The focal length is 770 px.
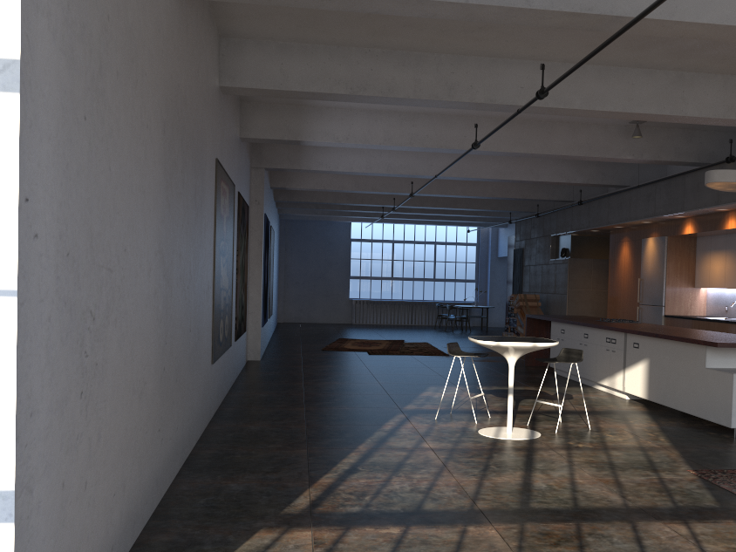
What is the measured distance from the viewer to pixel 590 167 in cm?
1457

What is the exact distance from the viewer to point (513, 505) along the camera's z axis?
5.08 meters

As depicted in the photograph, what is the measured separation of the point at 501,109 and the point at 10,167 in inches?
275

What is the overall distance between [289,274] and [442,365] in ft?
45.7

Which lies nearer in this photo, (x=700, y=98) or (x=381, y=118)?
(x=700, y=98)

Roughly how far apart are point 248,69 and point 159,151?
12.1 feet

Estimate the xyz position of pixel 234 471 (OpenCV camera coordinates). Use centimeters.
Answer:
(-102, 149, 591)

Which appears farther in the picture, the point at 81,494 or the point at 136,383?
the point at 136,383

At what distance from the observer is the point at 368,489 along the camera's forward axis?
214 inches

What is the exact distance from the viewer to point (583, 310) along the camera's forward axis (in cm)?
1704

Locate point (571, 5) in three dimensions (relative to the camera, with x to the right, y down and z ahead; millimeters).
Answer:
(1472, -1952, 5594)

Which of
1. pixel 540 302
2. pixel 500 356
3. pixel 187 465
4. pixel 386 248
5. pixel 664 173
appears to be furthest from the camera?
pixel 386 248

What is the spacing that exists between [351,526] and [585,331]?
25.4 ft

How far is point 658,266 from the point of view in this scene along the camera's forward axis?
535 inches

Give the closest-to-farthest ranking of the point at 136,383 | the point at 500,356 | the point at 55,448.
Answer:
1. the point at 55,448
2. the point at 136,383
3. the point at 500,356

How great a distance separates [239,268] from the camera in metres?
11.5

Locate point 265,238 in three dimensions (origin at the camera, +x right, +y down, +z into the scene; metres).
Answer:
(-1.94, -0.71, 14.87)

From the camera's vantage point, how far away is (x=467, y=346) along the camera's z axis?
60.2 ft

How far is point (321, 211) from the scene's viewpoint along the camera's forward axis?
2364 centimetres

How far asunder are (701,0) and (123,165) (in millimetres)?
4354

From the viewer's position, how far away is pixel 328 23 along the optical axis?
25.1 ft

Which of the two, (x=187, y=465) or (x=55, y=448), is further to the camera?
(x=187, y=465)

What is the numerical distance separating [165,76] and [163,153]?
1.58 ft
